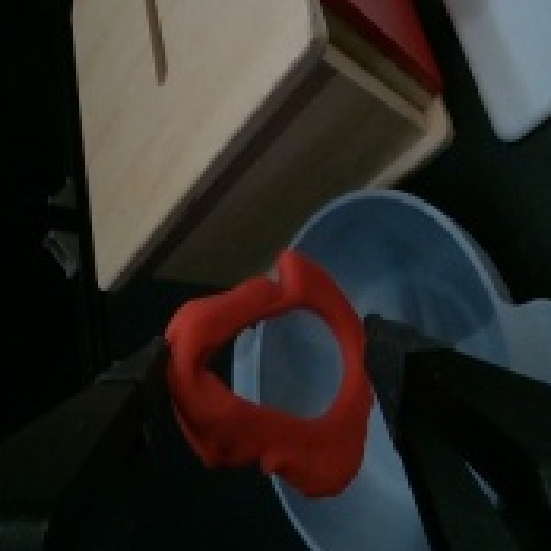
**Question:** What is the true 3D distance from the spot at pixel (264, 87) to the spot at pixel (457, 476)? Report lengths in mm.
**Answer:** 107 mm

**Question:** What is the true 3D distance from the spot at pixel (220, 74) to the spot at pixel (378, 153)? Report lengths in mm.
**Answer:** 82 mm

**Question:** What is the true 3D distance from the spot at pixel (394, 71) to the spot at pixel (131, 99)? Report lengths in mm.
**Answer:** 118 mm

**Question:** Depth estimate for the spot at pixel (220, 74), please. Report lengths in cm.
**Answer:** 18.3 cm

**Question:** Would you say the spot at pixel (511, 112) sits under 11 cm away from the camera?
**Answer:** No

